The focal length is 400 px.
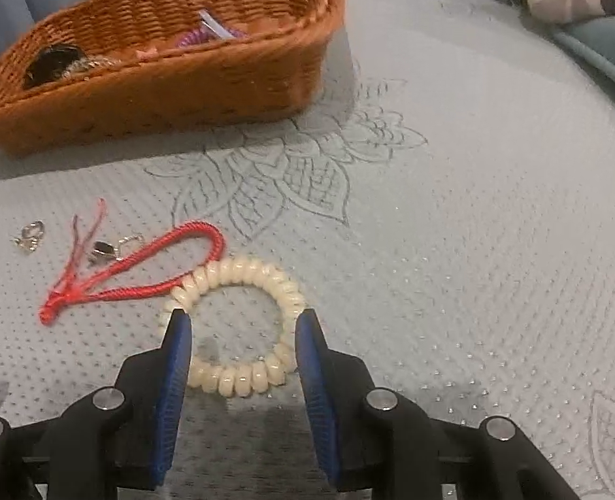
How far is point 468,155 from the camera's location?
0.190 meters

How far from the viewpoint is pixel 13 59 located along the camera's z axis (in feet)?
0.837

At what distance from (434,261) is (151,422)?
12.0 cm

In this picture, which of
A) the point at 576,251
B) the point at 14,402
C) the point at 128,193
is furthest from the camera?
the point at 128,193

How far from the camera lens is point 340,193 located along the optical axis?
0.594ft

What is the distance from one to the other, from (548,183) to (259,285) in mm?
152

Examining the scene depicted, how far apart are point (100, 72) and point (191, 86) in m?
0.047

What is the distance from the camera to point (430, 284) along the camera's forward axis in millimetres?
150

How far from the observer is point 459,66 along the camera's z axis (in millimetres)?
246

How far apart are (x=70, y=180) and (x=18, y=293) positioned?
0.275ft

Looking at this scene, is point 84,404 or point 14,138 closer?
point 84,404

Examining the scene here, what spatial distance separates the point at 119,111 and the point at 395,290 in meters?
0.174

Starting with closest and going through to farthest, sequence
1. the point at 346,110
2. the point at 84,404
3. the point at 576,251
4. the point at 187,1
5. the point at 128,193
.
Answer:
the point at 84,404 < the point at 576,251 < the point at 128,193 < the point at 346,110 < the point at 187,1

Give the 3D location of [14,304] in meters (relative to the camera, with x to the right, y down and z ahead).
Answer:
(-0.146, 0.031, 0.163)

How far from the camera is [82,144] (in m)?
0.235

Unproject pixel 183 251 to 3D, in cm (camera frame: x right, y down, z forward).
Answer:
(-5.4, 0.1, 17.1)

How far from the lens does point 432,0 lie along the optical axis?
0.332m

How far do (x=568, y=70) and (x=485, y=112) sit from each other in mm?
128

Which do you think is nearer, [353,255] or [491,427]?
[491,427]

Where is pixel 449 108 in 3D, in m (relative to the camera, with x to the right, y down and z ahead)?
(0.085, -0.080, 0.215)

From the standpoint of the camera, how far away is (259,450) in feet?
0.389

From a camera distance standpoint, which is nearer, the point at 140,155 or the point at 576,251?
the point at 576,251

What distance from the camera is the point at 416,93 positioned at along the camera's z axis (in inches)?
8.90
